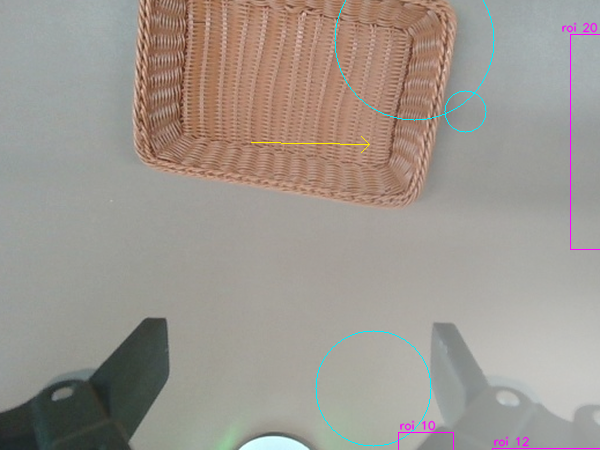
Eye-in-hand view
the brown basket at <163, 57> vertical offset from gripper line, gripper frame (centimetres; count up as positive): 17.0
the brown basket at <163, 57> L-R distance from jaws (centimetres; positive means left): 18.3
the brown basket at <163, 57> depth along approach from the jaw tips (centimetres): 37.2
